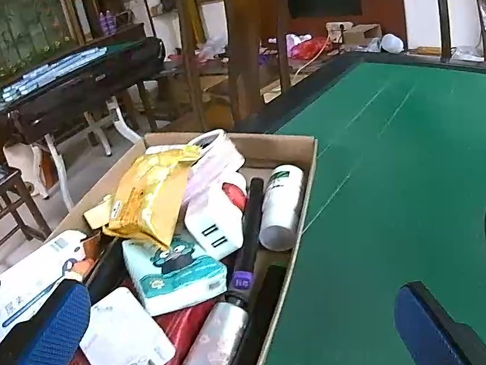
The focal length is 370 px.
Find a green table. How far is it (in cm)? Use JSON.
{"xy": [426, 152], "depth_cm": 36.5}
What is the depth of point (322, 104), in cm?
52.9
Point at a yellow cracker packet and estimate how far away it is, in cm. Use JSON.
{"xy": [151, 193], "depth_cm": 24.7}
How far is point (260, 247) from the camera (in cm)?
28.7
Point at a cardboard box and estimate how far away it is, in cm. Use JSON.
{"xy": [301, 193], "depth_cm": 30.6}
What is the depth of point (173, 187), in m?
0.256
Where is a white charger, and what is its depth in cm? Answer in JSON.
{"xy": [214, 230], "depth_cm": 24.5}
